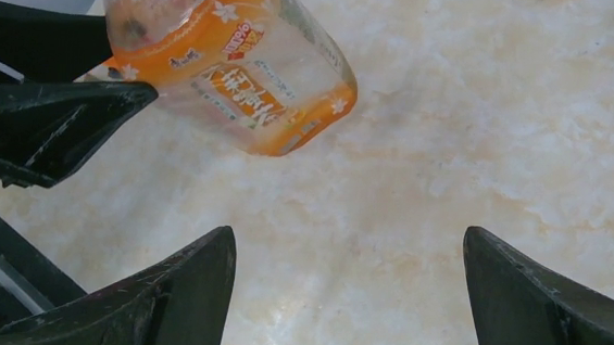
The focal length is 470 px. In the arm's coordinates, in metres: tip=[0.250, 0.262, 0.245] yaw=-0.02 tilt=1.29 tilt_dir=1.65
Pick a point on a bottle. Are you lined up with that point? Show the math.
Bottle: pixel (216, 37)
Spot straight below the gripper: (456, 315)
Offset right in the picture ≈ -0.083 m
Offset up in the picture ≈ 0.119 m
Picture right, in the arm's axes = (cos(yaw), sin(yaw)) = (cos(-0.02), sin(-0.02)) = (1.000, -0.020)
Picture up, in the arm's axes = (-sin(yaw), cos(yaw)) = (0.020, 1.000)
Move = offset right × picture right + offset up × picture up = -0.083 × (1.000, -0.020) + 0.119 × (0.020, 1.000) = (-0.081, 0.121) m
Goal = tip + move = (0.250, 0.262) + (-0.081, 0.121) = (0.169, 0.383) m
Distance to move = √((-0.081)² + 0.121²) = 0.146 m
Lined up (within 0.02 m)? 0.146 ≥ 0.02, so no
